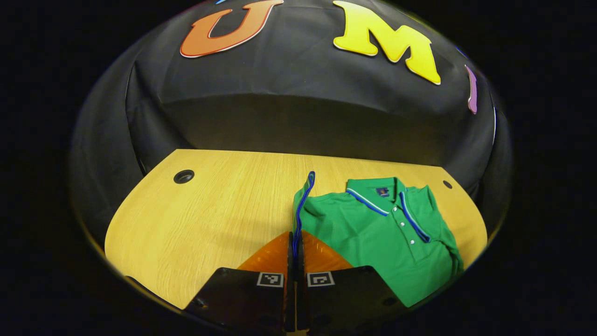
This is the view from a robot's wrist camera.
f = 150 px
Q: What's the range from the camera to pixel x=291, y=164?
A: About 35.8 centimeters.
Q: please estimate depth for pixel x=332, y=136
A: 36.5 centimeters.
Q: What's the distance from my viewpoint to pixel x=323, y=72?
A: It's roughly 26.4 centimeters from the lens.
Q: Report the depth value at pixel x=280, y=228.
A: Estimated at 21.0 centimeters.
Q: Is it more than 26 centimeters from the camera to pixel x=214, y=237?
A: no
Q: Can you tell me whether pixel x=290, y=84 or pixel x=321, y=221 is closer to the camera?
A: Closer: pixel x=321, y=221
